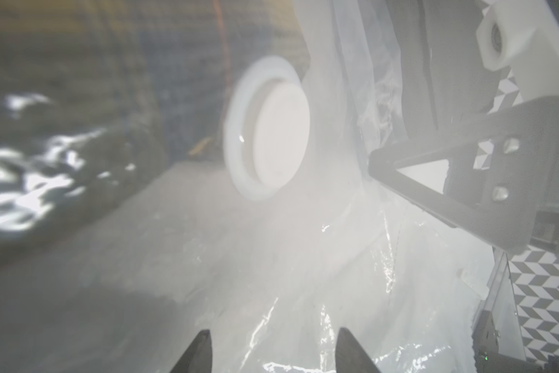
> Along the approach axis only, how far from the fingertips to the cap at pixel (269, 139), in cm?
2.9
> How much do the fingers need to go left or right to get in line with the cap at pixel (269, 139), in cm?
right: 0.7
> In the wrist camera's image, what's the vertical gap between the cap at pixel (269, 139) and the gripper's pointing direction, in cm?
up: 6.1
